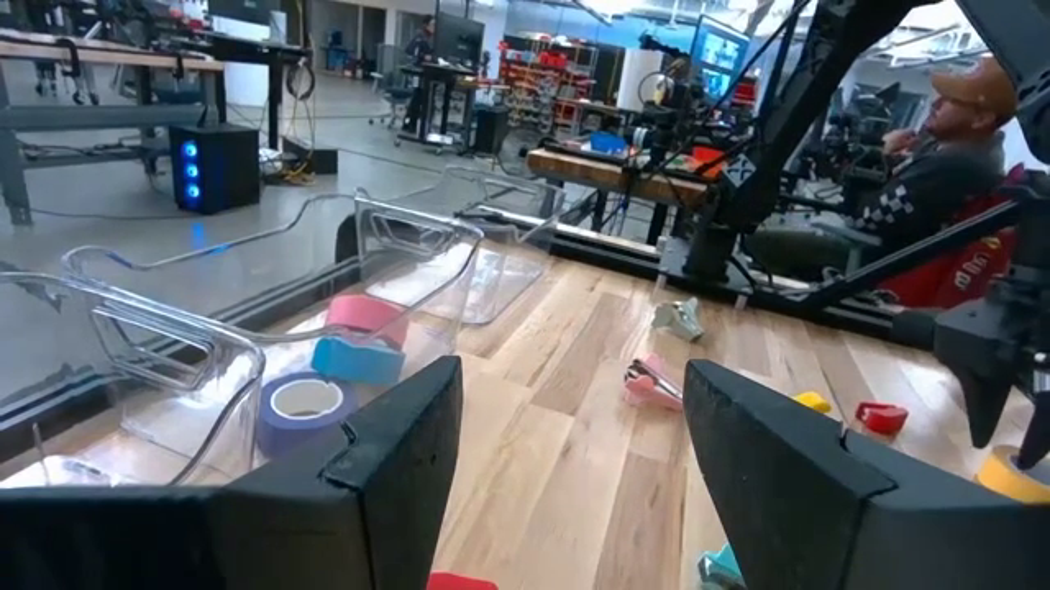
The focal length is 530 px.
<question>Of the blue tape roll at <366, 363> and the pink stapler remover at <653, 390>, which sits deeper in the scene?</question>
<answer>The pink stapler remover.</answer>
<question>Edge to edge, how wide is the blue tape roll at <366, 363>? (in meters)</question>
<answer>0.027 m.</answer>
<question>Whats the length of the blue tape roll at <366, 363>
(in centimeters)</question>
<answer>6.1 cm.</answer>
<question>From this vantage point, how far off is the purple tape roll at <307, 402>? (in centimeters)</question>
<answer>33.4 cm.</answer>
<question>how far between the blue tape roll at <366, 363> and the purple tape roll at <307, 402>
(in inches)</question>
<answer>1.9 in.</answer>
